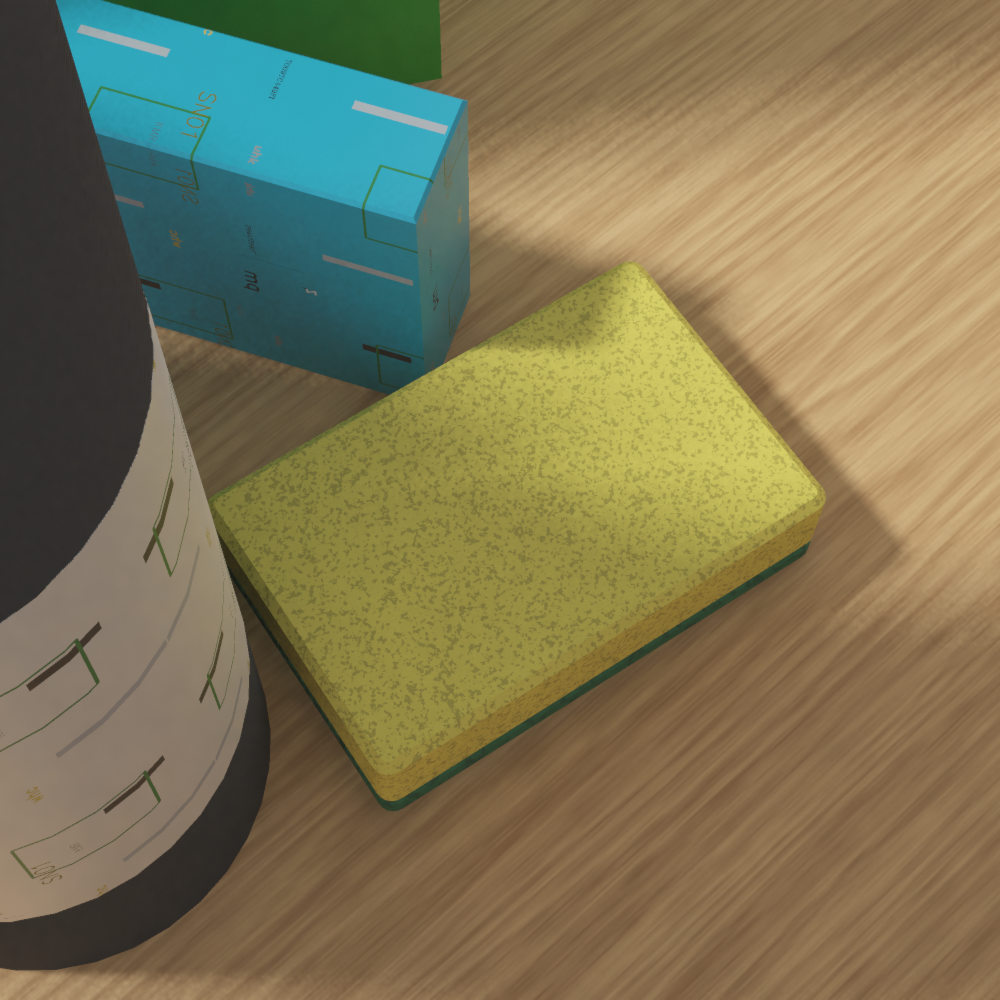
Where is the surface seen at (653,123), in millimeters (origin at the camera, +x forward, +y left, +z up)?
(462, -37, 90)

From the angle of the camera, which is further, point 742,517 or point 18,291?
point 742,517

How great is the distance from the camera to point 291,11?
1.423 feet

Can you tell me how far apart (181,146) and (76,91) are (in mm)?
162

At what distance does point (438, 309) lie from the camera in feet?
1.340

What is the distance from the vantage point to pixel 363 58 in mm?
454

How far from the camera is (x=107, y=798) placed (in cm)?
30.6

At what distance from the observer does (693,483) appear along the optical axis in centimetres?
39.1

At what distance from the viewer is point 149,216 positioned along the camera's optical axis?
0.393 metres

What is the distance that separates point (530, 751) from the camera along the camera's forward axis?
394mm

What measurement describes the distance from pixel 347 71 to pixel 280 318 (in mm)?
60

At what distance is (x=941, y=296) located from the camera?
0.442 meters

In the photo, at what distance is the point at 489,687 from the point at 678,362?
8.2cm

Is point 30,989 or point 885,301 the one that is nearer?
point 30,989

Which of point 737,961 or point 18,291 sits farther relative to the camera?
point 737,961

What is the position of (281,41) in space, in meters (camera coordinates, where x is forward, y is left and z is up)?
(0.442, 0.050, 0.105)

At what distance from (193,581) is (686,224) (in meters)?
0.195
